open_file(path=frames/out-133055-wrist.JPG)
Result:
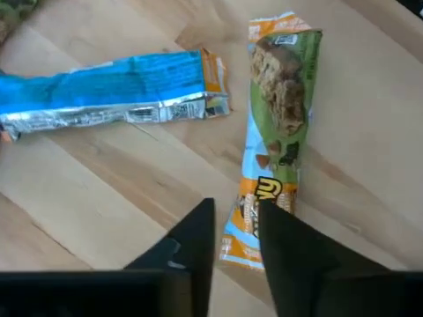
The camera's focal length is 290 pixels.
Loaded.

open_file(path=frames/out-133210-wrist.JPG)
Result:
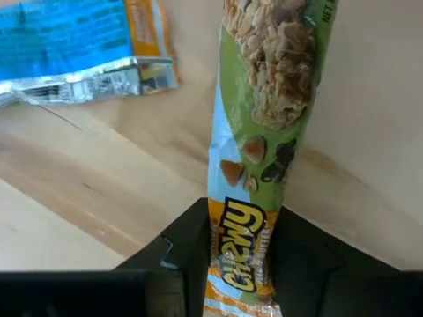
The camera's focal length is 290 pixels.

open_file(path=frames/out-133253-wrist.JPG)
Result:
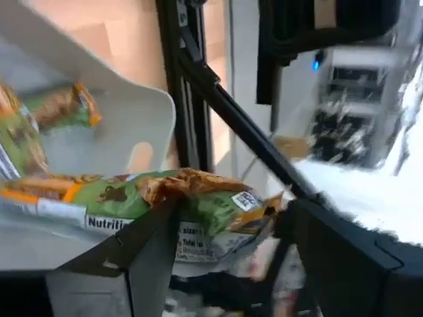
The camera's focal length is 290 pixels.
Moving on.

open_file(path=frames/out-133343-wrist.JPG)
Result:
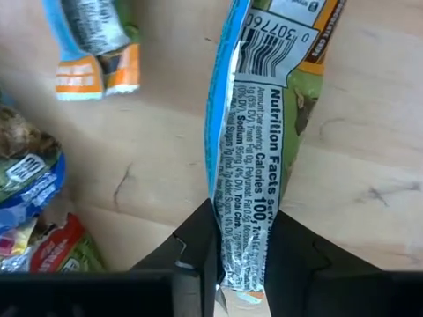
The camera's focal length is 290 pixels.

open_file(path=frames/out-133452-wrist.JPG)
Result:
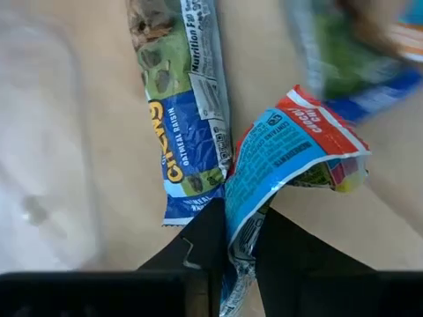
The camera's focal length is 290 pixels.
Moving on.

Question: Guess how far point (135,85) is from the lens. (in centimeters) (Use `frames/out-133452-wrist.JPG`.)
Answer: Roughly 14.3 cm.

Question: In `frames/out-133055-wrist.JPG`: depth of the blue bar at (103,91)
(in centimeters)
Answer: Estimated at 15.0 cm.

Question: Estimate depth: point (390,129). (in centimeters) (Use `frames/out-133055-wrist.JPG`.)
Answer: About 16.1 cm.

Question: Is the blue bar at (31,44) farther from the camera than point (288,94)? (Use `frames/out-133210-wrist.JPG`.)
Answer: Yes

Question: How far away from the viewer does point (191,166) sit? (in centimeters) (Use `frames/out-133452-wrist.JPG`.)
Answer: Its depth is about 11.0 cm.

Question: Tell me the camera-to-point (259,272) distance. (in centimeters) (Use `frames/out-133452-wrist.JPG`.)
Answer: Roughly 8.8 cm.

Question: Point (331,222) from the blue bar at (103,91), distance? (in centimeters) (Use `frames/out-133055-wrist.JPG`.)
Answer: About 14.4 cm, straight-line.

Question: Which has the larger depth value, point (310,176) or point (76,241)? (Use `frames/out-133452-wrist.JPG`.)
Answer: Point (76,241) is further.

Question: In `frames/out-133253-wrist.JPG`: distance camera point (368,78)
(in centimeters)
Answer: Maybe 419.9 cm.

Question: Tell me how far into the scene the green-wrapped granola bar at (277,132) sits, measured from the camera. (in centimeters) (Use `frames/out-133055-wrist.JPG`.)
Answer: About 14.8 cm.

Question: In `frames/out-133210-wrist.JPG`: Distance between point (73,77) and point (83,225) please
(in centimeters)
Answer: About 6.3 cm, straight-line.

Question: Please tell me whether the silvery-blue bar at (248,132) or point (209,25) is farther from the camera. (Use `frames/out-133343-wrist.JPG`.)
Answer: That's point (209,25).

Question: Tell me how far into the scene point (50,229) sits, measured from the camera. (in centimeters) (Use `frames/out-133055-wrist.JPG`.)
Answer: The camera is 16.8 cm from point (50,229).

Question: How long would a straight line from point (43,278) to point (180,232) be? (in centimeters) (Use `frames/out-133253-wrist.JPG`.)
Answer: About 7.6 cm.

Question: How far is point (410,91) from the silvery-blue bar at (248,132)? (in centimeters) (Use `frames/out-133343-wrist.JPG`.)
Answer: Best guess: 6.5 cm.

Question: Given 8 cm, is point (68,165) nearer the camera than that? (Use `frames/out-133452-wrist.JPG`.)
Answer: No

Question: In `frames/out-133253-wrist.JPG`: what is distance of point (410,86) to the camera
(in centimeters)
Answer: 378.0 cm.

